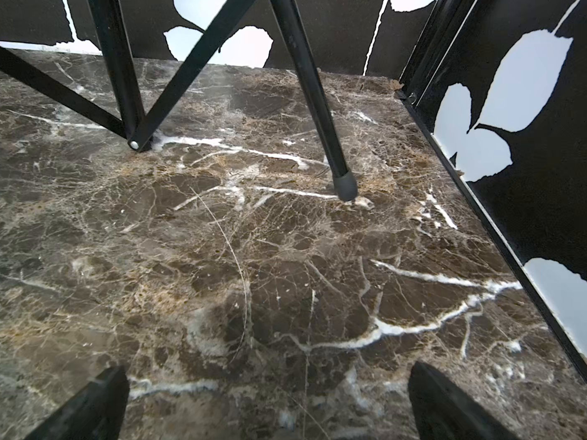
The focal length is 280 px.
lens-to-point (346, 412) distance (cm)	15.7
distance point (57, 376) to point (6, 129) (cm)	21.4
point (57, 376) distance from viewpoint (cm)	13.2
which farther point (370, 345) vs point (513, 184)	point (513, 184)
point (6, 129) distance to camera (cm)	21.6
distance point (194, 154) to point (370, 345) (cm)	20.0
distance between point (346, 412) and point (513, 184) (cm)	30.4
